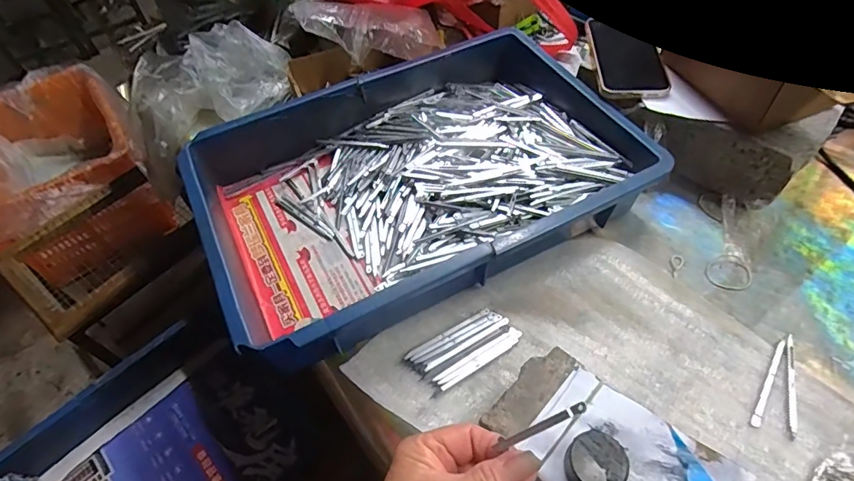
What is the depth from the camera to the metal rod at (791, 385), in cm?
40.1
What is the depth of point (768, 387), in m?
0.401
